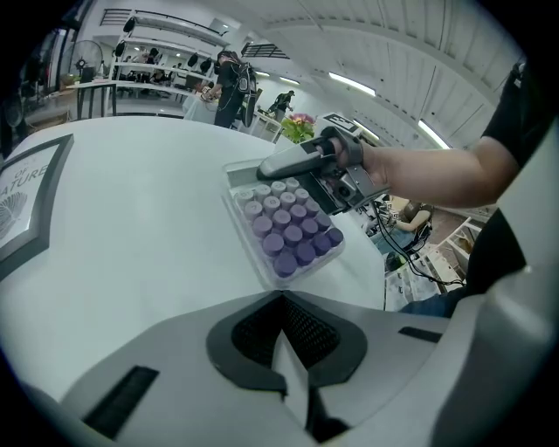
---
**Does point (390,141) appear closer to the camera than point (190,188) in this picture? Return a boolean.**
False

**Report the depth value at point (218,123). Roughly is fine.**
Approx. 5 ft.

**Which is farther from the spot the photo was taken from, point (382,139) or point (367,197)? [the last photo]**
Point (382,139).

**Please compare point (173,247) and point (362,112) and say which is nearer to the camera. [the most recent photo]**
Point (173,247).

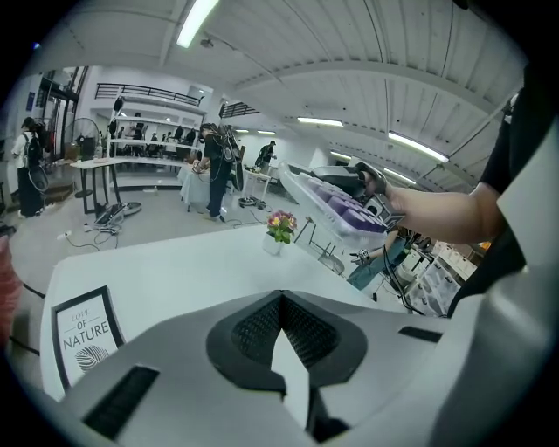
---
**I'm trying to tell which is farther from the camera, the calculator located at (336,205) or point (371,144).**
Point (371,144).

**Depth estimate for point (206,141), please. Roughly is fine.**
Approx. 5 ft.

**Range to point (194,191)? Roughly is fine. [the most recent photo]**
Approx. 6 ft.

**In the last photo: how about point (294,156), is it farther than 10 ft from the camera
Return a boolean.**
True

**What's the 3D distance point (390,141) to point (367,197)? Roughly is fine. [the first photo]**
Approx. 19 ft.

